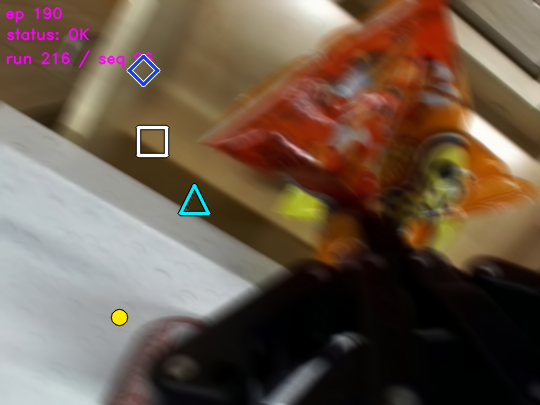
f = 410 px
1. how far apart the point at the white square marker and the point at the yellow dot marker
0.166 m
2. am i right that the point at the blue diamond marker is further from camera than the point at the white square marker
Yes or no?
no
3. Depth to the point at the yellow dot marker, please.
0.216 m
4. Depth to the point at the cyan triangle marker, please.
0.355 m
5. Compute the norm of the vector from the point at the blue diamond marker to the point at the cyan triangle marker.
0.114 m
